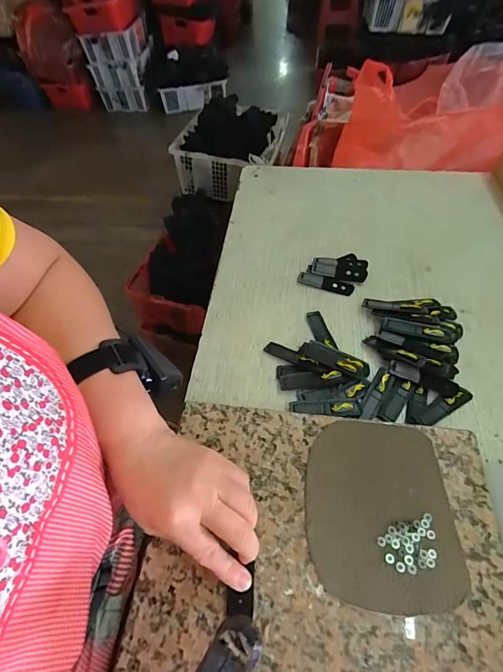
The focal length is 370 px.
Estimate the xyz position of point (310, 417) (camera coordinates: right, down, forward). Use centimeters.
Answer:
(6.1, 8.5, 37.8)

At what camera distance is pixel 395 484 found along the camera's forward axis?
333 mm

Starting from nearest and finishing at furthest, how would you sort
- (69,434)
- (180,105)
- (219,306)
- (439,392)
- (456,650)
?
(69,434), (456,650), (439,392), (219,306), (180,105)

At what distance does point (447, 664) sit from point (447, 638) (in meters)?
0.016

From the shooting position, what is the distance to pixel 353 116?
82.5cm

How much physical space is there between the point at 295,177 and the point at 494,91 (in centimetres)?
56.7

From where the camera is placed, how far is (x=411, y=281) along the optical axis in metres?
0.513

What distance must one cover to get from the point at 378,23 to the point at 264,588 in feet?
8.233

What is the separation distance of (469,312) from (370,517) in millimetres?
321

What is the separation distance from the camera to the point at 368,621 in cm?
27.8

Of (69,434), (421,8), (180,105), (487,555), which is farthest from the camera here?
(180,105)

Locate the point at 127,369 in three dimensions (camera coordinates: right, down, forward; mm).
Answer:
(-112, 30, 330)

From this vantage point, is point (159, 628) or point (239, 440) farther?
point (239, 440)

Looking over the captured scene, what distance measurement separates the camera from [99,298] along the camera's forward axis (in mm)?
365

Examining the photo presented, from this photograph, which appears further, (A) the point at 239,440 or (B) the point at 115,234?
(B) the point at 115,234

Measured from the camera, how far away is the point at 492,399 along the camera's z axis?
0.416 metres

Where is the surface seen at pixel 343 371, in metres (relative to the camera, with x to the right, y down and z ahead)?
(0.106, 0.041, 0.424)

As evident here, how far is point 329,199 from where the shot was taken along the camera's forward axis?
2.156 feet

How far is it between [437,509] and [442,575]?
0.049m

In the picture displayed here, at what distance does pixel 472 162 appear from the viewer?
2.270 ft

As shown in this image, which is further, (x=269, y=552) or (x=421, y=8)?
(x=421, y=8)

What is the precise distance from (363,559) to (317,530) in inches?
1.62

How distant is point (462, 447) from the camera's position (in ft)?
1.166
